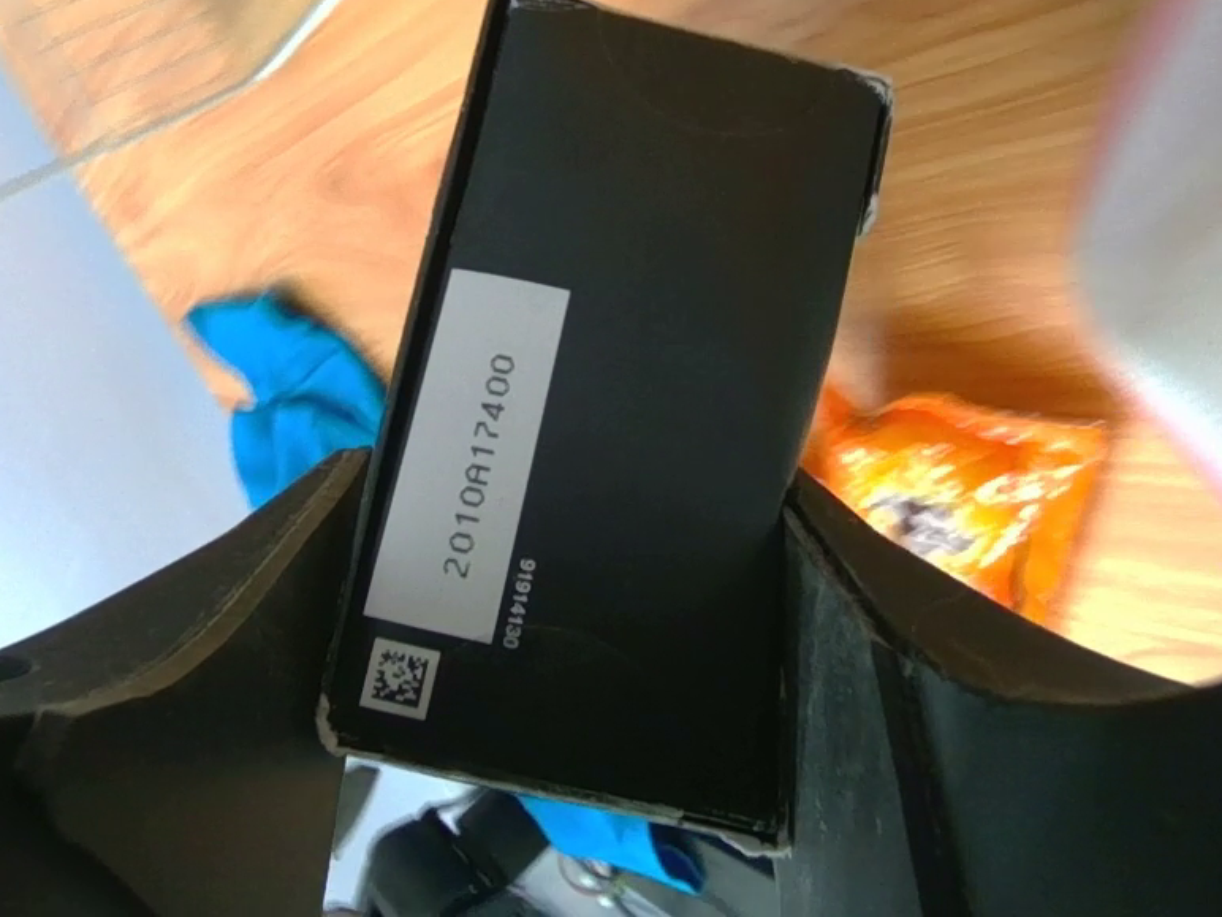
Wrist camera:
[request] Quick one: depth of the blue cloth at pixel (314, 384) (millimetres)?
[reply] About 600 mm from the camera.
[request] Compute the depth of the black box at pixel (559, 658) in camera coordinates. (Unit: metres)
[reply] That's 0.111 m.
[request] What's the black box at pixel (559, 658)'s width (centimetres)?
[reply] Looks like 4.7 cm.
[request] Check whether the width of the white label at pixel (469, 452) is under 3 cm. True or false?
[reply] true
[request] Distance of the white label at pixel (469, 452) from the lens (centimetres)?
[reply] Roughly 11.5 cm.
